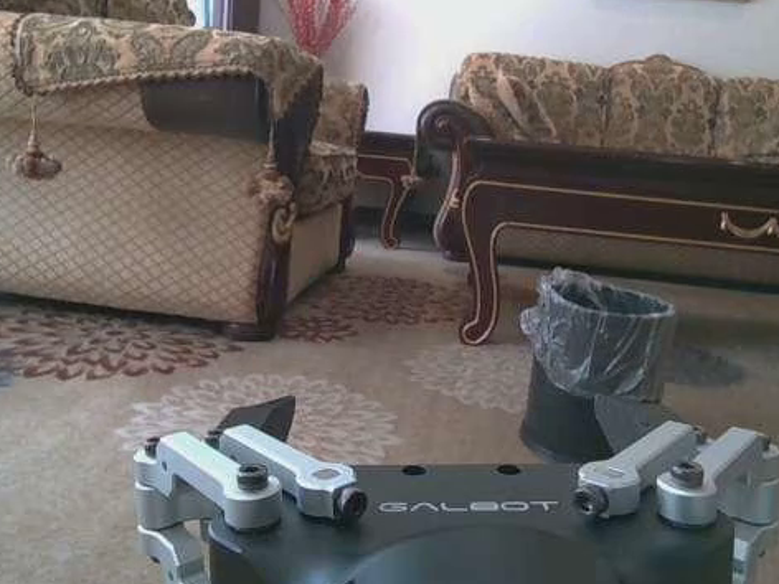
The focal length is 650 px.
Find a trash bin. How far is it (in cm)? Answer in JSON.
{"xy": [599, 337], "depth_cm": 99.2}
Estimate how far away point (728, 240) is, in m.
1.54
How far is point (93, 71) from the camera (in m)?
1.26
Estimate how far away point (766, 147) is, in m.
3.03
